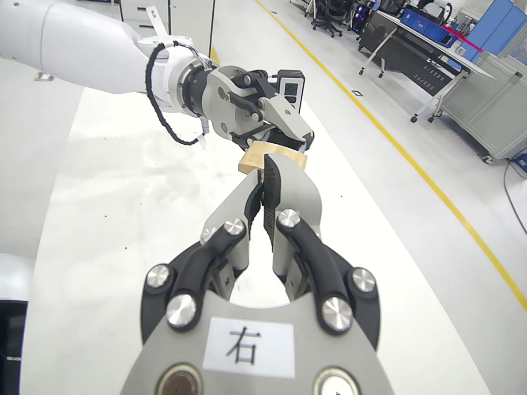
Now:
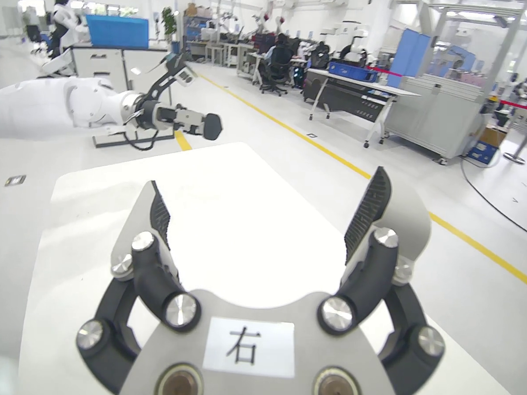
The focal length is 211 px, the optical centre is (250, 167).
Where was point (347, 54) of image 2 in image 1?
[427, 5]
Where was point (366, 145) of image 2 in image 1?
[413, 120]
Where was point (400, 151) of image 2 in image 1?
[447, 135]
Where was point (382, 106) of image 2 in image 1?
[449, 80]
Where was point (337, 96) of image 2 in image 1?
[399, 52]
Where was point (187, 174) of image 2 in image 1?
hidden
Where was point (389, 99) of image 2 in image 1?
[460, 73]
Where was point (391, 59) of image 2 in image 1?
[472, 25]
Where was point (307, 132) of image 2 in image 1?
[353, 89]
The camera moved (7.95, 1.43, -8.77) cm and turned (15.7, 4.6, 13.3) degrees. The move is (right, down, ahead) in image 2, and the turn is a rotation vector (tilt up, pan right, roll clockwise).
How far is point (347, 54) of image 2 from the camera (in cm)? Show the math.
In image 1: (427, 5)
Lens distortion: too large to triangulate
Depth ~ 366.6 cm
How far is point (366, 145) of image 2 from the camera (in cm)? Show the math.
In image 1: (413, 120)
Lens distortion: too large to triangulate
Depth ~ 261.9 cm
